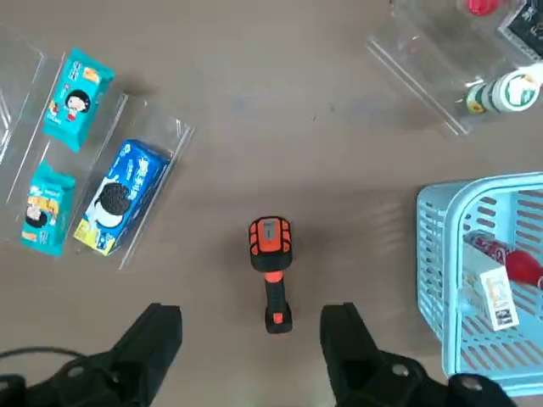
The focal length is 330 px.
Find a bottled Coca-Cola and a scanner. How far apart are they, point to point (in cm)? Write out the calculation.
Bottled Coca-Cola: at (509, 258), depth ≈ 49.7 cm
Scanner: at (272, 266), depth ≈ 51.8 cm
Gap in the image plane ≈ 36.2 cm
Depth gap = 51.8 − 49.7 = 2.1 cm
Straight-line distance = √(gap in the image plane² + depth gap²) = √(36.2² + 2.1²) = 36.3 cm
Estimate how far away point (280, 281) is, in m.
0.55
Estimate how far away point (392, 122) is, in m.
0.56
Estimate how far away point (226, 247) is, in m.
0.60
